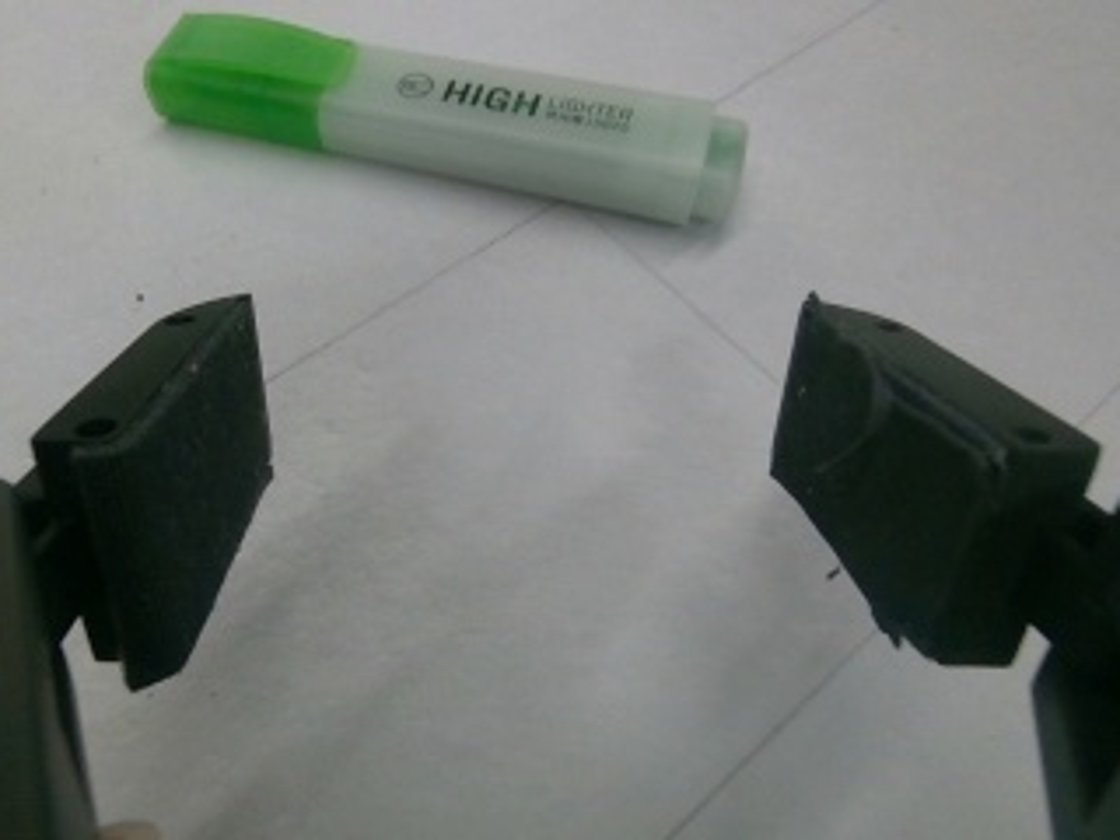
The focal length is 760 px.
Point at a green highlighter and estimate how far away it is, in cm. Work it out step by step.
Location: (610, 148)
Endpoints: (154, 55), (741, 172)
Apparent size = sqrt((741 - 154)**2 + (172 - 55)**2) = 599 px
Actual size ~ 11.9 cm
Distance = focal length * actual size / apparent size = 760 * 11.9 / 599 = 15.1 cm
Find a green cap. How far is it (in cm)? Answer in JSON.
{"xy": [243, 71], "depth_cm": 15.0}
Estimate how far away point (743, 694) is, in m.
0.11
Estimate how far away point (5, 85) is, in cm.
17.1
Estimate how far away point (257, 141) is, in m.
0.16
